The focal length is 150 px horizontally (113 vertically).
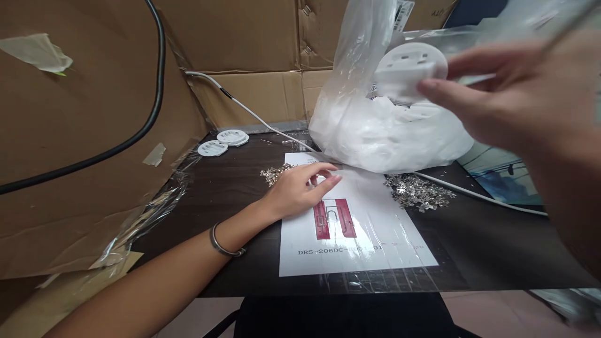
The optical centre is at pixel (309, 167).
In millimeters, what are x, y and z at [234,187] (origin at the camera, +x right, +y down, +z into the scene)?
(-149, 52, 294)

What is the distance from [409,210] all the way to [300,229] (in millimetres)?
190

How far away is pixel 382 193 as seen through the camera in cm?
27.9

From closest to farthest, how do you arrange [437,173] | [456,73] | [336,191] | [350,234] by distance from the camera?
[456,73] < [350,234] < [336,191] < [437,173]

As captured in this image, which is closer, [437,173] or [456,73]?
[456,73]

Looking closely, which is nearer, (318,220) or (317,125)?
(318,220)

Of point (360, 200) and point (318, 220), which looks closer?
point (318, 220)

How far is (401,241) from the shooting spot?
0.218 m

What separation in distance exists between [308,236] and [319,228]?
0.075ft

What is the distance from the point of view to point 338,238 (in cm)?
22.1

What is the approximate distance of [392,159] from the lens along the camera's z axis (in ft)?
0.906

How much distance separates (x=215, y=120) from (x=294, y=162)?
0.264m

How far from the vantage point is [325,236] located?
223mm

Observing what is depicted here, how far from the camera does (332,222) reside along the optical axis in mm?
239

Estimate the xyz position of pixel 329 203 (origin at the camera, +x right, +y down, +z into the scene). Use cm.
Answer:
(3.7, 8.4, 26.4)

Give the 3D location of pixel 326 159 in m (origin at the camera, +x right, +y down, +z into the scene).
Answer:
(0.040, -0.028, 0.344)

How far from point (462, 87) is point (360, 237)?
24.9cm

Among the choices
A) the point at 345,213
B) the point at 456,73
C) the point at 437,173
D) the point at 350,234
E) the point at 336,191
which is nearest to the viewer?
the point at 456,73

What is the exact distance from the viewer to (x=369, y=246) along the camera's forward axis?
21.3 centimetres

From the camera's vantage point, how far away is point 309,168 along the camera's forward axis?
0.669 feet

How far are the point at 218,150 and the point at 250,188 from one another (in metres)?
0.178

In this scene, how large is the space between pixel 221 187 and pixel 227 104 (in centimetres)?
28.0

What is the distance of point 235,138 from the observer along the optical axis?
1.262 feet
